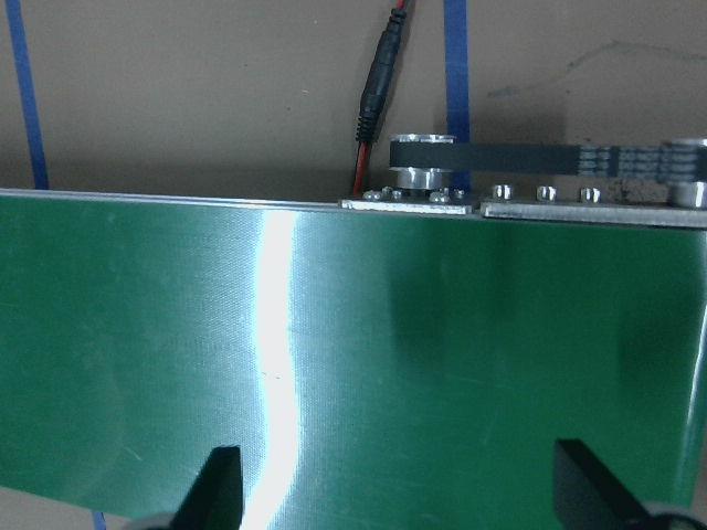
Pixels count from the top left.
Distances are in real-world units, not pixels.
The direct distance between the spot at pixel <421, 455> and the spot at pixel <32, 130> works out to 28.1 cm.
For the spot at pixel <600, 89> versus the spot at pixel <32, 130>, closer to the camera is the spot at pixel <600, 89>.
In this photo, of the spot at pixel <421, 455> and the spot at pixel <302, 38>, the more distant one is the spot at pixel <302, 38>.
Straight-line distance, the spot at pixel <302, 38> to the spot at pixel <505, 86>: 10.0 cm.
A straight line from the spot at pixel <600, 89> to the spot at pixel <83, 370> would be 26.3 cm long.
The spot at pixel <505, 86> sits 22.9 cm from the camera.
